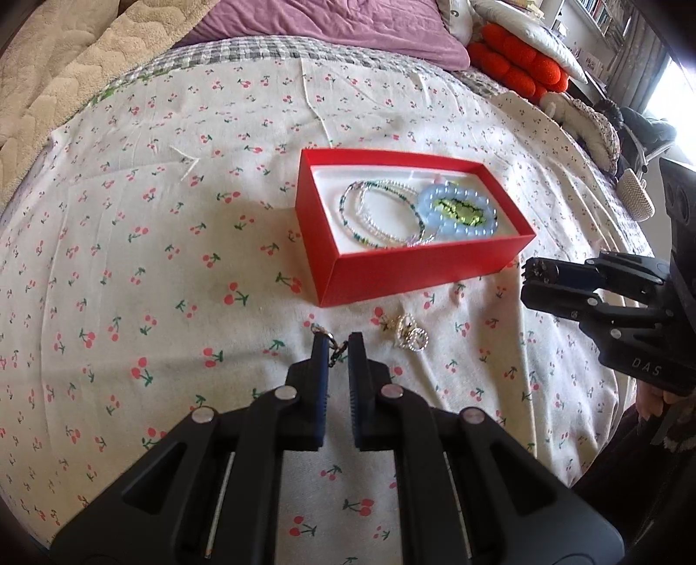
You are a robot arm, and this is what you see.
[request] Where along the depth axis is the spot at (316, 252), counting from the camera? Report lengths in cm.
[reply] Somewhere near 16.5 centimetres.
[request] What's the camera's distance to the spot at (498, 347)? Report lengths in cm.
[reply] Around 18.6 centimetres.
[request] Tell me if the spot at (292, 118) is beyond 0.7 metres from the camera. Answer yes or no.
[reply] no
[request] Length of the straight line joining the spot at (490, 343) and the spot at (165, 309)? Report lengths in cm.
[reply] ~24.3 centimetres
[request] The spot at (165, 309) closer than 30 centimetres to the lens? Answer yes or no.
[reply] yes
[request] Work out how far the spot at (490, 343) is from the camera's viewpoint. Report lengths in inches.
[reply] That's 7.5 inches.
